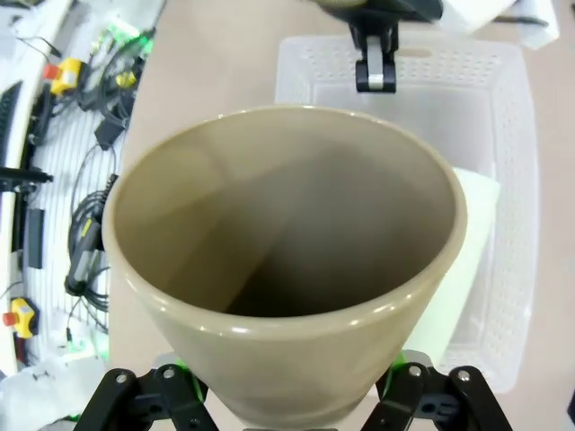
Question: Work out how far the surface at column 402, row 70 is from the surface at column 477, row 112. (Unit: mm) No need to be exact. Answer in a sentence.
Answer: From the surface at column 402, row 70 to the surface at column 477, row 112 it is 87mm.

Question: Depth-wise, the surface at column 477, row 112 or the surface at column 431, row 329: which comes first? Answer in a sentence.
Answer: Between the surface at column 477, row 112 and the surface at column 431, row 329, the one that comes first in depth is the surface at column 431, row 329.

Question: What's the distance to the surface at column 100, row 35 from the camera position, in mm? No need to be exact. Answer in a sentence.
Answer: The surface at column 100, row 35 is at a depth of 527mm.

